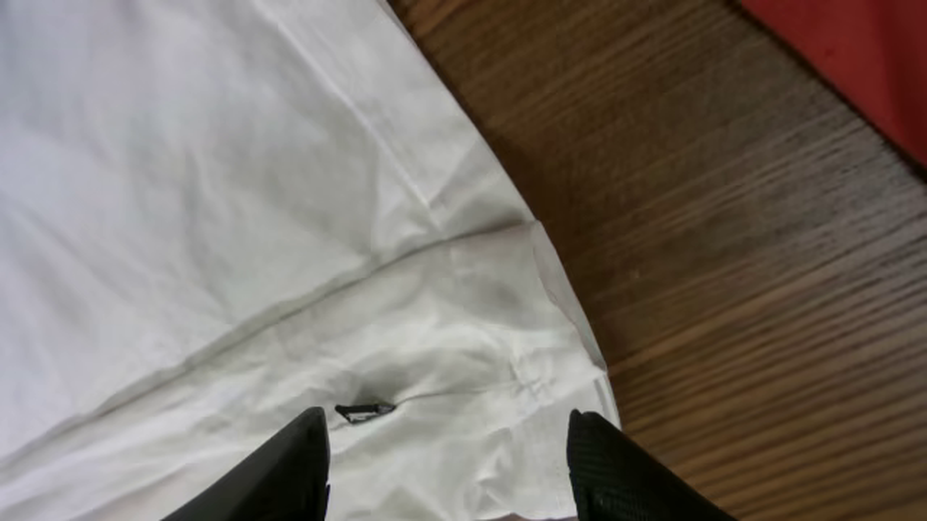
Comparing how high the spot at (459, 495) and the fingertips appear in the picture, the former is lower.
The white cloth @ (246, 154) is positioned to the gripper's left.
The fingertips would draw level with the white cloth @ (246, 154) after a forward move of 0.074 m.
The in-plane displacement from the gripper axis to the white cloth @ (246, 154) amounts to 0.067 m left and 0.040 m up.
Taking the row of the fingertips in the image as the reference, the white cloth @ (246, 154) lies above it.
